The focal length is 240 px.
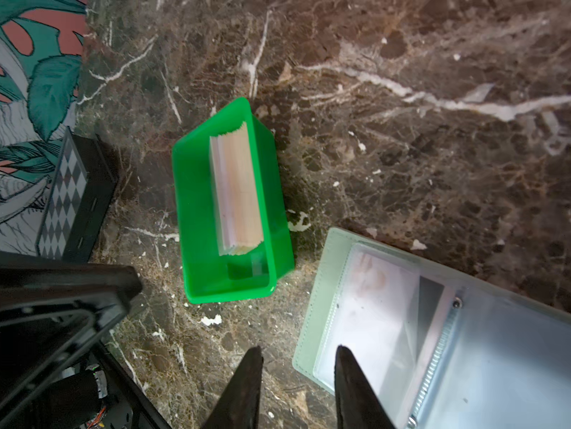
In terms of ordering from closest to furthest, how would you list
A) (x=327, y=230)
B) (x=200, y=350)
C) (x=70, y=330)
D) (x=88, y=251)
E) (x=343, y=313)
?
(x=70, y=330), (x=343, y=313), (x=327, y=230), (x=200, y=350), (x=88, y=251)

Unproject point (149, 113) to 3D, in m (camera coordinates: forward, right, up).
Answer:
(0.334, -0.181, 0.125)

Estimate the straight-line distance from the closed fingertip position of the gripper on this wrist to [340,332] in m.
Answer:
0.074

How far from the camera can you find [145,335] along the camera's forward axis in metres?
0.316

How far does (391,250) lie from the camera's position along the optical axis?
0.465 feet

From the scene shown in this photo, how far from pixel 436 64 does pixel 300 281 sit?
0.161 metres

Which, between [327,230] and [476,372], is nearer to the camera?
[476,372]

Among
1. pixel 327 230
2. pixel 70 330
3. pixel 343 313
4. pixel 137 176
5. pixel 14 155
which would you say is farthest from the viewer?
pixel 14 155

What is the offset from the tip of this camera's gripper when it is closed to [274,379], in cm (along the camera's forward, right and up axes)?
(10.4, -1.2, -7.5)

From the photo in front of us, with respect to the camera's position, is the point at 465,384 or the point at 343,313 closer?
the point at 465,384

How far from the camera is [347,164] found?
0.170 metres

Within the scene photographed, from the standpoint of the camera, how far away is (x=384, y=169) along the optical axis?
0.155 metres

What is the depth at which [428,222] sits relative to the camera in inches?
5.48

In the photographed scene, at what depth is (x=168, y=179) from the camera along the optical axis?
302mm

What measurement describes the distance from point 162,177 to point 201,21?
0.171m

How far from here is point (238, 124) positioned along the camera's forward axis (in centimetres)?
18.8

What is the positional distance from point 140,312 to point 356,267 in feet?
1.011

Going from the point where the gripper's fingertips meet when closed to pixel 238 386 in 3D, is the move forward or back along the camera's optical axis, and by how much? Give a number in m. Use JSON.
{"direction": "back", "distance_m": 0.023}

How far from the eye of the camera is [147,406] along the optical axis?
0.305 m

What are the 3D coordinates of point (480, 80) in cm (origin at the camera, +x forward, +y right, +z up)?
(12.9, 10.7, 6.9)

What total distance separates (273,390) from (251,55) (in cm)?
27.9

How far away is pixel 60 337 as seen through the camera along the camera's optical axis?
0.113m

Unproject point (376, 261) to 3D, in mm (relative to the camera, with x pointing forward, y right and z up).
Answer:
(144, 56, -27)

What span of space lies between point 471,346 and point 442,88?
13.4 centimetres

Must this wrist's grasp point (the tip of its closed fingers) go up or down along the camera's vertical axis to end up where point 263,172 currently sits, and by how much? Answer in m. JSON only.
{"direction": "up", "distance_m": 0.081}

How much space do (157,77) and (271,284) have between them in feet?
1.024

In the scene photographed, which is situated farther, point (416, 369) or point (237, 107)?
point (237, 107)
